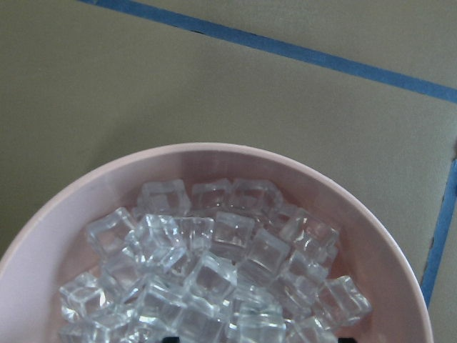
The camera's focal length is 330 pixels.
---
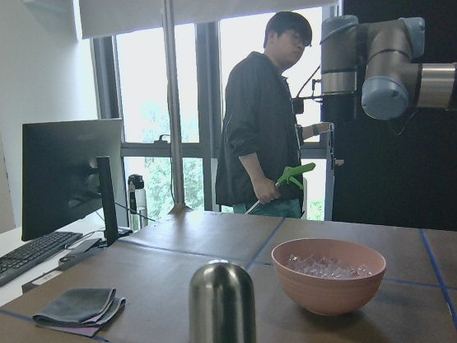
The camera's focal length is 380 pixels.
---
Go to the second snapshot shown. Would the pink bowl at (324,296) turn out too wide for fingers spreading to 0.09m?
yes
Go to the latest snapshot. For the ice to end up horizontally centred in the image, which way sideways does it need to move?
left
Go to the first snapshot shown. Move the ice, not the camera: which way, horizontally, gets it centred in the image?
right
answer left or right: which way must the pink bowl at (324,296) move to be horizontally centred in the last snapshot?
left
